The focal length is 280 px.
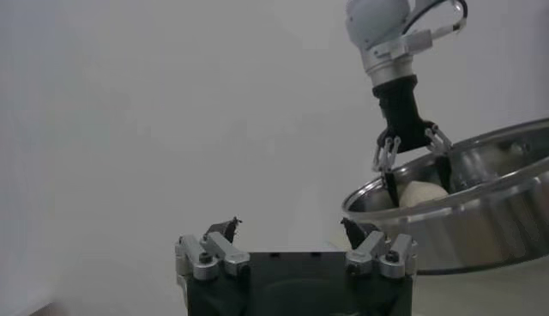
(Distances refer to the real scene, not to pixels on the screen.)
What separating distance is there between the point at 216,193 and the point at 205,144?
11.3 centimetres

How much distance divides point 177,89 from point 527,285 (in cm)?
64.7

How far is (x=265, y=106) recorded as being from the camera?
2.170 ft

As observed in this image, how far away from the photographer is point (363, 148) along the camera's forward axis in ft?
2.286

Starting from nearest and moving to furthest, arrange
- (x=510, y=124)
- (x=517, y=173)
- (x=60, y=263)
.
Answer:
(x=517, y=173) < (x=60, y=263) < (x=510, y=124)

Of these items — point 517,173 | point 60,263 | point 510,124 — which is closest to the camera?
point 517,173

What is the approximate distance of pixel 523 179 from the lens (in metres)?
0.244

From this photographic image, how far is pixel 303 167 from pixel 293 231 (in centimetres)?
15.2

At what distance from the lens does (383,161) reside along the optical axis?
415mm

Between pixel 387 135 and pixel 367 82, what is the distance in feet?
1.085

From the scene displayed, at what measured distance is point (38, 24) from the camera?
1.972 feet

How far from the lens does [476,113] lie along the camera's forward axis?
29.11 inches

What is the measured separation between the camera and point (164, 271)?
614 millimetres

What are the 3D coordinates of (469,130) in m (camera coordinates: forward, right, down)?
(0.733, 0.508, -0.076)

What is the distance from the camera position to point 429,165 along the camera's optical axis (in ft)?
1.453

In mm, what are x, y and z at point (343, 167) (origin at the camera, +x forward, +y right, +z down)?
(688, 165, 19)

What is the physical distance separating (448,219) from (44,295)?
75.1 cm

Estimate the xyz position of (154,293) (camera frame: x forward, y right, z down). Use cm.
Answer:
(60.9, -26.4, 29.1)

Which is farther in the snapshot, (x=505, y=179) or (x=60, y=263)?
(x=60, y=263)

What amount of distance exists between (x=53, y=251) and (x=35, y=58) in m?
0.409

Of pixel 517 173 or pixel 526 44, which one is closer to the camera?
pixel 517 173

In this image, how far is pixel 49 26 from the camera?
1.981 ft
